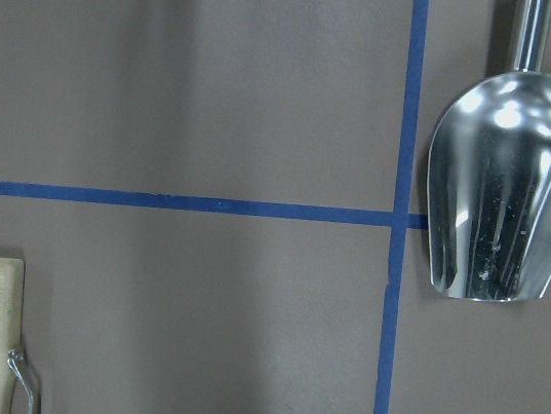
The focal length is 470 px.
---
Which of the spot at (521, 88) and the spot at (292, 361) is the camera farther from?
spot at (292, 361)
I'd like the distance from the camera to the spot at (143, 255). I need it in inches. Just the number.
13.2
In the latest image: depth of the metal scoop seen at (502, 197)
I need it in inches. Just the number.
12.0
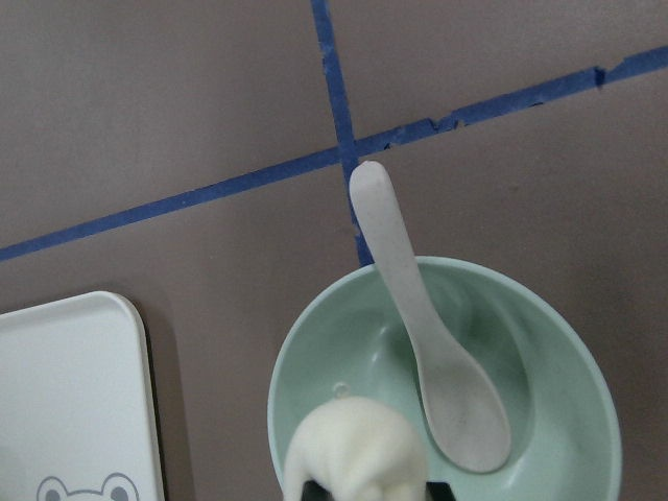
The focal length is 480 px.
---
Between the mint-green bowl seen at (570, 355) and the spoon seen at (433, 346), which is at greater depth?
spoon
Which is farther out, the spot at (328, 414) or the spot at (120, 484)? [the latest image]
spot at (120, 484)
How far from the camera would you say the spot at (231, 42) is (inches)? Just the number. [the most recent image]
11.8
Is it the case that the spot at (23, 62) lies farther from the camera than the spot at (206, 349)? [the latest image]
Yes.
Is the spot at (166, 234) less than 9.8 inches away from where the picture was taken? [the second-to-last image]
No.
